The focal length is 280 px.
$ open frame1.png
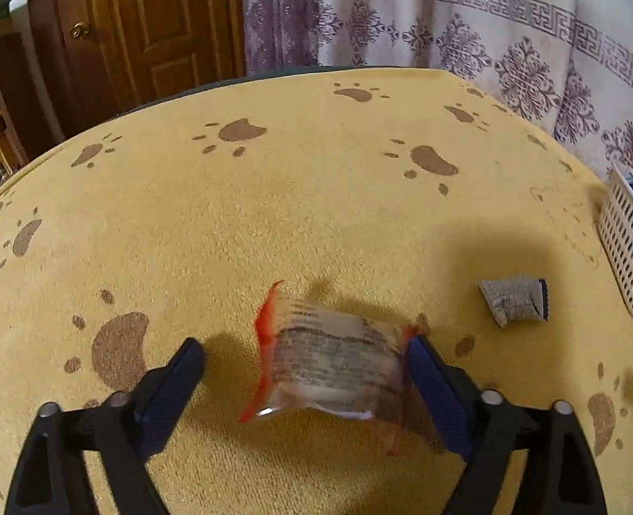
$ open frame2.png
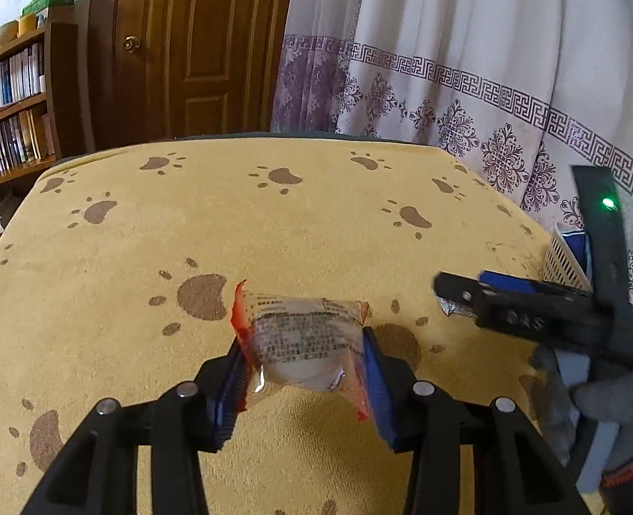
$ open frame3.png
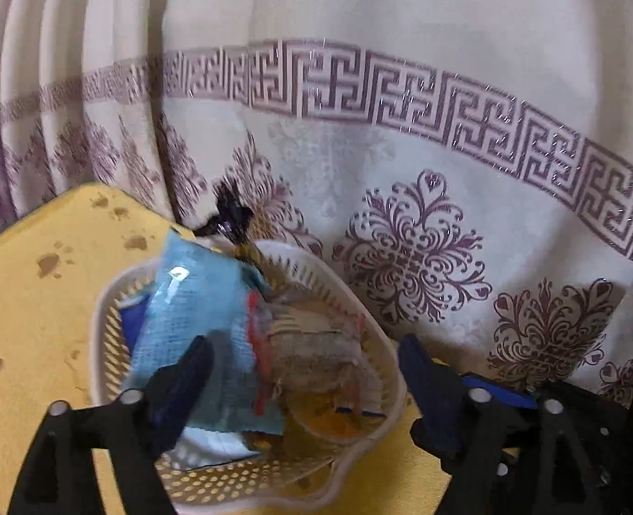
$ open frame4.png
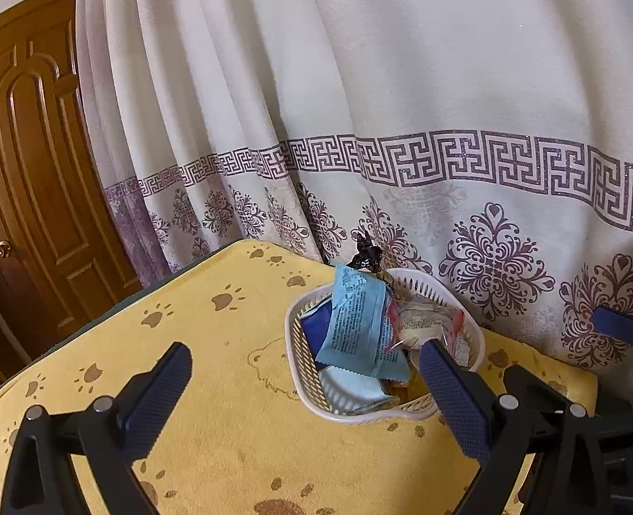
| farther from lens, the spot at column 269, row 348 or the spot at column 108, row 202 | the spot at column 108, row 202 |
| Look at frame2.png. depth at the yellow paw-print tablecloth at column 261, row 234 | 10.0 in |
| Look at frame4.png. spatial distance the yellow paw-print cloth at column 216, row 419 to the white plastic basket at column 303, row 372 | 5.0 in |
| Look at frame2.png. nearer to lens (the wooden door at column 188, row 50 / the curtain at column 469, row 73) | the curtain |
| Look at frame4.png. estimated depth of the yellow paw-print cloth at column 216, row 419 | 10.1 in |
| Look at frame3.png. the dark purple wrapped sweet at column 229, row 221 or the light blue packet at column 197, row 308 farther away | the dark purple wrapped sweet |
